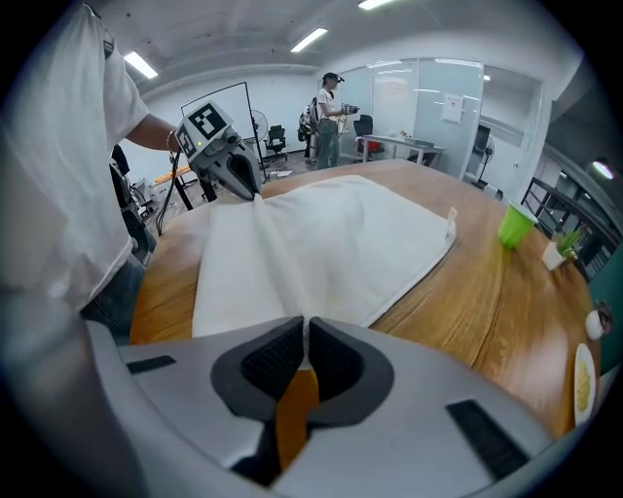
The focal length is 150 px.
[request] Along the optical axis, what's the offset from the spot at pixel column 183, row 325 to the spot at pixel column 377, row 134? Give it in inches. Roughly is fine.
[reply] 107
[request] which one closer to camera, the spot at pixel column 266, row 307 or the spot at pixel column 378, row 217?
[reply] spot at pixel column 266, row 307
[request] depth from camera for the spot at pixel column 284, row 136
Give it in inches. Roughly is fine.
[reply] 158
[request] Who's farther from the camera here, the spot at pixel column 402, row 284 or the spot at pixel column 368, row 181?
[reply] spot at pixel column 368, row 181
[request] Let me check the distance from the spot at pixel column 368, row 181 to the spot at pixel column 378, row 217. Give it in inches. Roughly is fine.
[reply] 7
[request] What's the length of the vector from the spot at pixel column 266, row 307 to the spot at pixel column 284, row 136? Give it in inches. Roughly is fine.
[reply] 208
